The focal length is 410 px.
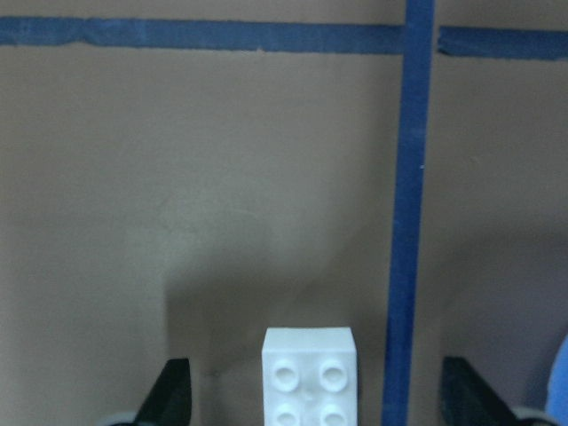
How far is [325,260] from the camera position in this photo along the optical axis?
0.16 metres

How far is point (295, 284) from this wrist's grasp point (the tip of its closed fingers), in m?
0.03

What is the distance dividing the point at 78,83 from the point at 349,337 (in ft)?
0.46

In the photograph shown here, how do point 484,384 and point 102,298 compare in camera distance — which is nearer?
point 484,384

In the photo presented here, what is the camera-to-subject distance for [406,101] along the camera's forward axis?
153 mm

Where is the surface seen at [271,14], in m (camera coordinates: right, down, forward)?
(-0.006, -0.073, 0.150)

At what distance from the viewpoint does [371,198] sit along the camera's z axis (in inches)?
6.20

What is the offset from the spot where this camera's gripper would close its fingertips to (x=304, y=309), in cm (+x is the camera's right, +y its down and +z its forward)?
(-0.5, -2.0, 0.3)

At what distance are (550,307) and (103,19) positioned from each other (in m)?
0.20

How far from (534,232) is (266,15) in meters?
0.13

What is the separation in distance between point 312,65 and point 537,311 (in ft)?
0.42

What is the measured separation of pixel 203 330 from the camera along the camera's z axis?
0.542 feet

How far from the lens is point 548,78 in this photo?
0.495ft

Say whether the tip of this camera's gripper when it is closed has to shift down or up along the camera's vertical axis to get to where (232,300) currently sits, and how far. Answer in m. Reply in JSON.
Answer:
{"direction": "up", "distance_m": 0.023}

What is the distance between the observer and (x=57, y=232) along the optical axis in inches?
6.38

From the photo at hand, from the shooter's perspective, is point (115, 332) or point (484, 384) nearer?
point (484, 384)

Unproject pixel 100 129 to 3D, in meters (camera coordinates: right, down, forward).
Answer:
(-0.071, -0.033, 0.157)

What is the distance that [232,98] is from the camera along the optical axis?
15.5 cm

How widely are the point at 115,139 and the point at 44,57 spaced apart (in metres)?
0.04

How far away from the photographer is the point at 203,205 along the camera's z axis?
16.0cm

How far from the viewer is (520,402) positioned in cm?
16.2

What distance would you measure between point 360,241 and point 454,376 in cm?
5.6

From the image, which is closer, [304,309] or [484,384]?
[484,384]

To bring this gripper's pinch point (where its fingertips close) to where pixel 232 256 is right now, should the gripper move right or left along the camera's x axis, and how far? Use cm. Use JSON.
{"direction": "left", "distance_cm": 3.3}

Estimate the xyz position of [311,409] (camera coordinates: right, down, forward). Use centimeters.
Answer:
(0.9, 6.8, 14.3)
